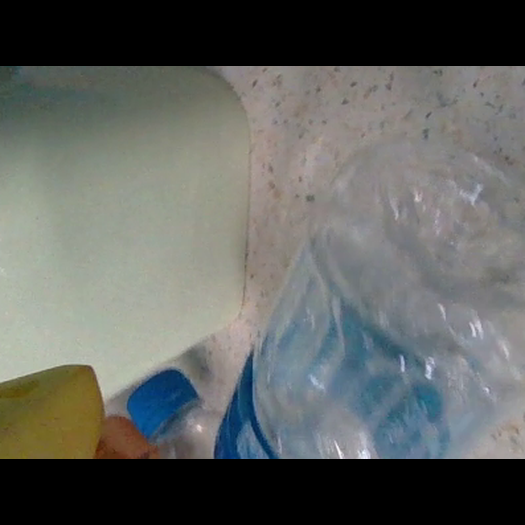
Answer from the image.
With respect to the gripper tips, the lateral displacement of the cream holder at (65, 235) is three inches left.
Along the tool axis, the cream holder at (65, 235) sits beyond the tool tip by two inches.
